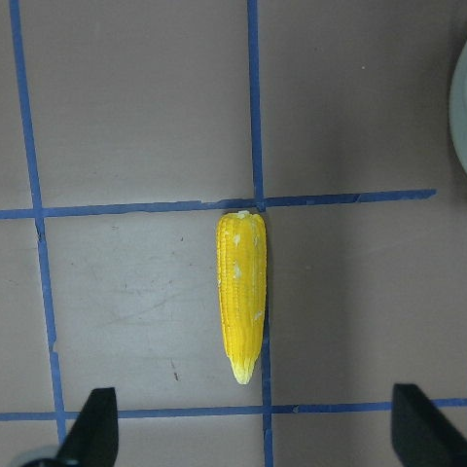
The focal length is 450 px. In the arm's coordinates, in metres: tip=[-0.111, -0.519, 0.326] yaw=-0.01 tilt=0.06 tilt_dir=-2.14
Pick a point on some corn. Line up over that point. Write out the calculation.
Corn: at (242, 245)
Where the gripper would land: (237, 250)
Offset right in the picture ≈ 0.006 m
Offset up in the picture ≈ 0.004 m
Picture right, in the arm's axes = (cos(yaw), sin(yaw)) = (cos(-0.01), sin(-0.01)) = (1.000, -0.010)
Picture up, in the arm's axes = (-sin(yaw), cos(yaw)) = (0.010, 1.000)
Move = offset right × picture right + offset up × picture up = 0.006 × (1.000, -0.010) + 0.004 × (0.010, 1.000) = (0.006, 0.004) m
New position = tip + move = (-0.111, -0.519) + (0.006, 0.004) = (-0.105, -0.515) m
Length of the move = √(0.006² + 0.004²) = 0.007 m
Lined up to begin with (within 0.02 m)? 0.007 < 0.02, so yes
